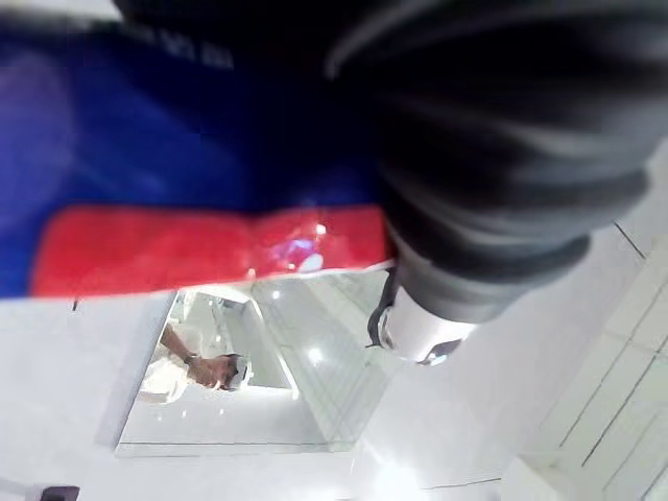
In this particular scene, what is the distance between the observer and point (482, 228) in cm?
8.1

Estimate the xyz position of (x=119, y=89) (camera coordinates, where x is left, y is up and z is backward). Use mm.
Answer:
(50, 39, -71)

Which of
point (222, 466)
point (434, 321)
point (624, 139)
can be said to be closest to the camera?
point (624, 139)

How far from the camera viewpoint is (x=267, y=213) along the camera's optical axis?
3.43 inches

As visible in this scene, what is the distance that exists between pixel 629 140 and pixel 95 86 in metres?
0.106

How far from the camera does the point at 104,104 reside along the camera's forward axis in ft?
0.236

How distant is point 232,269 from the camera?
9.8 cm

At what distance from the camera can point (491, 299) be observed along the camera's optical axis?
10.9 cm

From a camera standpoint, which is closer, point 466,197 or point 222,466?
point 466,197

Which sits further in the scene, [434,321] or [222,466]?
[222,466]

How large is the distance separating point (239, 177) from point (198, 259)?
2.3 cm

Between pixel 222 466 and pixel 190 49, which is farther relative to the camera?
pixel 222 466

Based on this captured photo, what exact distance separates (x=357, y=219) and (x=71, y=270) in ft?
0.257

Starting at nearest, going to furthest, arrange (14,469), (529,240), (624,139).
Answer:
1. (624,139)
2. (529,240)
3. (14,469)

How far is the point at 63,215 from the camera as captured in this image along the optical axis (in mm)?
72

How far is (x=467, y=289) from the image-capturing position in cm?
10.4

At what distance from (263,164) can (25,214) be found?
0.052 m

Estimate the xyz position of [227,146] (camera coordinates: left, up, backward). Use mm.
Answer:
(30, 30, -82)

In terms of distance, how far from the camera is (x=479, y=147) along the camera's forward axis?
70 millimetres

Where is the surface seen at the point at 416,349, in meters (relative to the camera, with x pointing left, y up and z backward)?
(-0.036, -0.042, -0.151)

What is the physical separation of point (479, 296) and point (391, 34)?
0.268 feet

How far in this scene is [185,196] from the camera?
84 millimetres

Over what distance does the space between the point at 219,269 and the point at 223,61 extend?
0.174 feet
